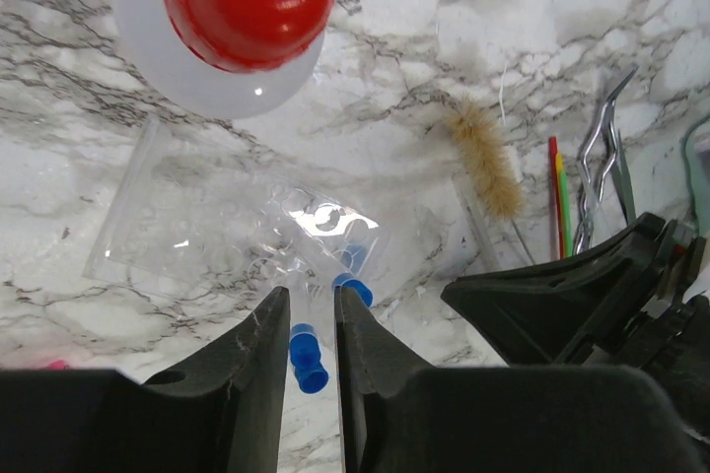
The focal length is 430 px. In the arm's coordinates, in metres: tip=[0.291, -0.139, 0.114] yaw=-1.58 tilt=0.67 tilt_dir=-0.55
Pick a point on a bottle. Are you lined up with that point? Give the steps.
Bottle: at (225, 53)
Going straight down, the gripper lands at: (251, 224)
Error right in the picture: about -0.031 m
Error up in the picture: about 0.073 m
Picture right, in the arm's axes = (cos(yaw), sin(yaw)) = (cos(-1.58), sin(-1.58)) = (-0.009, -1.000)
Picture up, in the arm's axes = (-sin(yaw), cos(yaw)) = (1.000, -0.009)
Move = error right * picture right + error up * picture up = -0.031 * (-0.009, -1.000) + 0.073 * (1.000, -0.009) = (0.073, 0.030) m
Goal = tip + move = (0.291, -0.139) + (0.073, 0.030) = (0.364, -0.109) m
Distance to move = sqrt(0.073^2 + 0.030^2) = 0.079 m
Lined up (within 0.02 m)? 0.079 >= 0.02, so no
